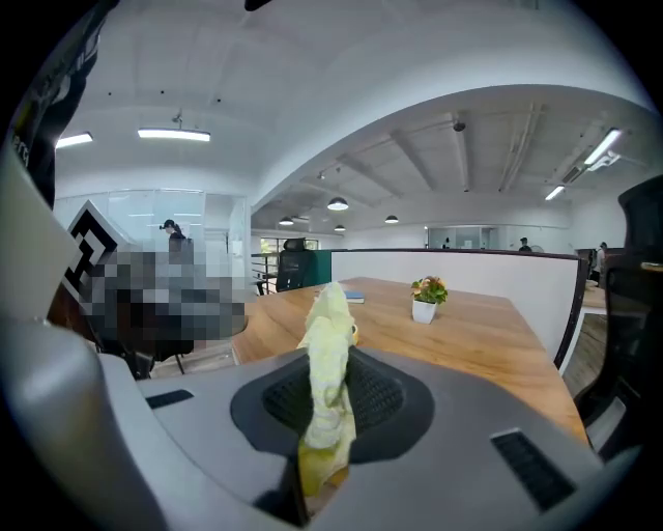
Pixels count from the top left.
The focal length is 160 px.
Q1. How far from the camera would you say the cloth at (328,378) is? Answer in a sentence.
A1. The estimated depth of the cloth at (328,378) from the camera is 8 cm.

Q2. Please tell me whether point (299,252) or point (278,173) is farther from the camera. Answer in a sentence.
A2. Of point (299,252) and point (278,173), the more remote from the camera is point (278,173).

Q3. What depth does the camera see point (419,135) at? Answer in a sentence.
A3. The distance between the camera and point (419,135) comes out to 250 cm.

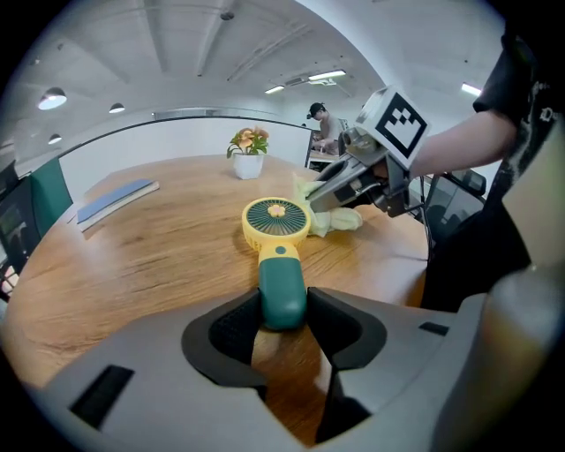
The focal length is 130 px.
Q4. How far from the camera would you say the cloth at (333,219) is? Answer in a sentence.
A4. The estimated depth of the cloth at (333,219) from the camera is 19 cm.

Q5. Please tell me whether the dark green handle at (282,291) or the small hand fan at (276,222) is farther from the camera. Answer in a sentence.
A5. Of the dark green handle at (282,291) and the small hand fan at (276,222), the more remote from the camera is the small hand fan.

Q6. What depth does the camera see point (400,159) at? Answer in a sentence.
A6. The distance between the camera and point (400,159) comes out to 11 cm.

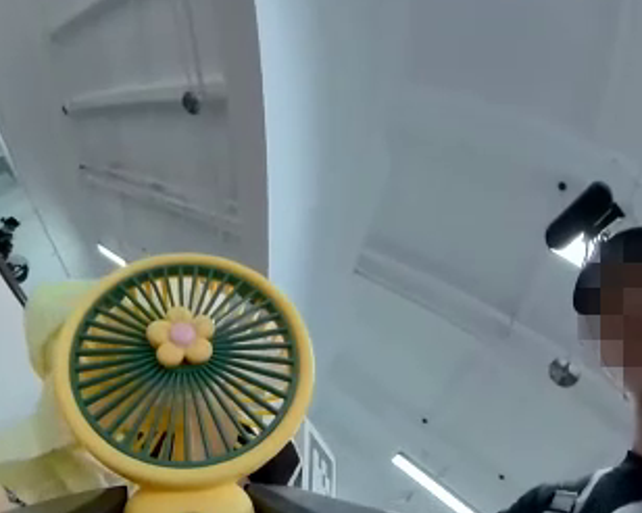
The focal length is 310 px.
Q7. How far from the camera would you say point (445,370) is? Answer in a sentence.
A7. The estimated depth of point (445,370) from the camera is 316 cm.

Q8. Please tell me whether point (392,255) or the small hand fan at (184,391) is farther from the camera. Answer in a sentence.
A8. Of point (392,255) and the small hand fan at (184,391), the more remote from the camera is point (392,255).

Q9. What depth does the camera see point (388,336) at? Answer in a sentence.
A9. The distance between the camera and point (388,336) comes out to 338 cm.

